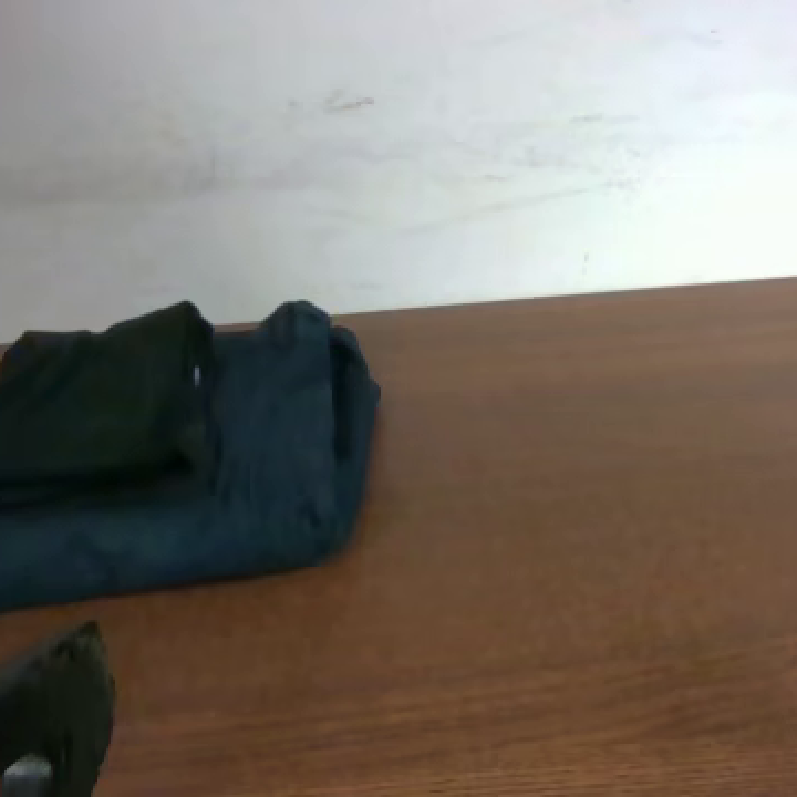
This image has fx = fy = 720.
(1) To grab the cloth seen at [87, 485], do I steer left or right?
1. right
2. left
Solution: 2. left
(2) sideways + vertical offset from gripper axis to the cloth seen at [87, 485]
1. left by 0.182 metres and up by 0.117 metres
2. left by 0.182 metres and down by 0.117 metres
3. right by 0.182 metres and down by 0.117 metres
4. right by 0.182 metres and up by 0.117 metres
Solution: 2. left by 0.182 metres and down by 0.117 metres
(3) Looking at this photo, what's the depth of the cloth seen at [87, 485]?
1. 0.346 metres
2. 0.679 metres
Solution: 1. 0.346 metres
